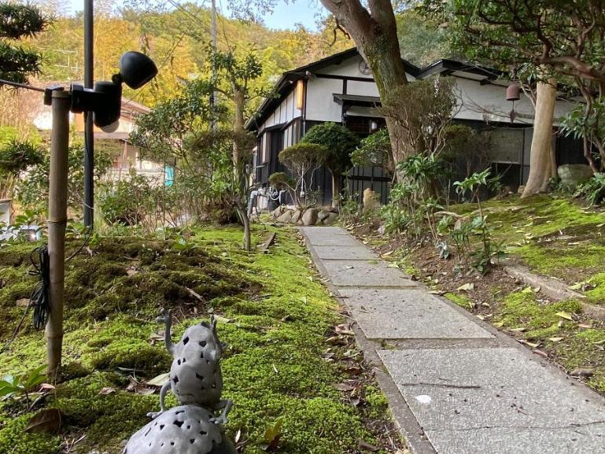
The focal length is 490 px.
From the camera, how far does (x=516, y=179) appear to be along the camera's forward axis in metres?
12.3

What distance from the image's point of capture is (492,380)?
1985 millimetres

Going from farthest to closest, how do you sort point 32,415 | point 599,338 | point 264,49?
point 264,49
point 599,338
point 32,415

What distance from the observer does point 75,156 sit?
5.51 meters

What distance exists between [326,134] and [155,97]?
15.1 ft

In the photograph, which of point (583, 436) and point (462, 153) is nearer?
point (583, 436)

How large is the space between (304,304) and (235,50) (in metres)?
7.89

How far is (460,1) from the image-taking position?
12.8 ft

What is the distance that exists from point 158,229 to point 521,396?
163 inches

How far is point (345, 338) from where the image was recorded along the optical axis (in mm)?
2509

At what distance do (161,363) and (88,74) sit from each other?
272 centimetres

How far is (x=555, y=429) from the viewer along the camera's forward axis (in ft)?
5.23

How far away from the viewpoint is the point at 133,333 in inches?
83.6

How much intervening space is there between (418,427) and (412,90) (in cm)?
509

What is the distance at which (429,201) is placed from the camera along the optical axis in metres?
4.38

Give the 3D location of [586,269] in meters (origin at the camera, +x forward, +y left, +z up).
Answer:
(3.42, -1.96, -0.30)

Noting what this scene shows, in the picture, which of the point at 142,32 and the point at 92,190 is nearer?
the point at 92,190

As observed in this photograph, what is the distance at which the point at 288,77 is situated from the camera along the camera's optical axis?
12.2 m

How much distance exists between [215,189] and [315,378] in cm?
384

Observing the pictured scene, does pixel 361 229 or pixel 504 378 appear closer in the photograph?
pixel 504 378

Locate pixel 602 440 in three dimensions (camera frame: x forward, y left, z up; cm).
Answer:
(152, -93, -67)

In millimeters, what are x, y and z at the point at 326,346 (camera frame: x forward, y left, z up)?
(2365, -112, -587)

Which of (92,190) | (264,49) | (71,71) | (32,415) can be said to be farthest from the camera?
(264,49)
